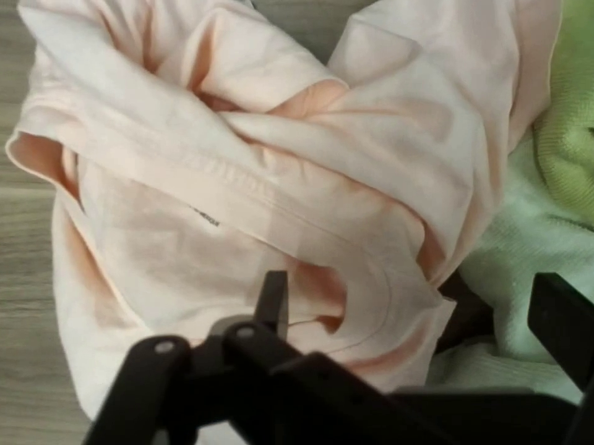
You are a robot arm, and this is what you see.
Which is nearest the camera out of pixel x=388, y=30 and pixel x=357, y=110?
Pixel x=357, y=110, by the look of it.
Work out how far pixel x=237, y=136 is from the camera's viewpoint.
18.8cm or so.
Depth to pixel x=502, y=321, please.
22.1cm.
Any idea how far pixel x=150, y=138 is from pixel x=357, y=110?
It comes to 8.6cm.
